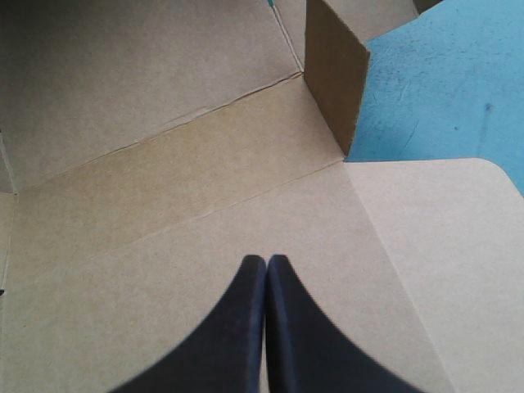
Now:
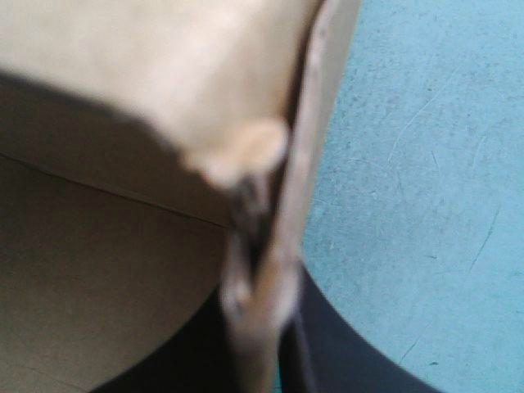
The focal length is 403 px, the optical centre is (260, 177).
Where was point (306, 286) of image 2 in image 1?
on the gripper
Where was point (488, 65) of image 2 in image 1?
[411, 40]
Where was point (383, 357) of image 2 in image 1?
on the gripper
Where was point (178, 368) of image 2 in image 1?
on the gripper
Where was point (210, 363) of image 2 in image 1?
on the gripper
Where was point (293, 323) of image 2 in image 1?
on the gripper
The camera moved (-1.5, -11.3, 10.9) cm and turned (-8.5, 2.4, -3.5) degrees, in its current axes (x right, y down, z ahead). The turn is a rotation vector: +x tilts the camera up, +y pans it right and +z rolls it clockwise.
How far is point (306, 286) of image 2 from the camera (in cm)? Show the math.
In image 1: it moves with the camera, so can't triangulate
Depth ≈ 9.8 cm
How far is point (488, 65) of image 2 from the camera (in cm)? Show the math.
In image 1: (411, 40)
Lens distortion: small
With the camera's turn undone = (411, 40) rotated by (8.5, -2.4, 3.5) degrees = (411, -18)
Parallax in y = -18 - 65 = -83 px
Pixels from centre = -18 - 177 = -195 px
Depth = (focal length * move down - pixels from centre * move ahead) / parallax = (403 * (-11.3) - (-195) * 10.9) / (-83) = (-4553.9 - (-2125.5)) / (-83) = -2428.4 / (-83) = 29.3 cm
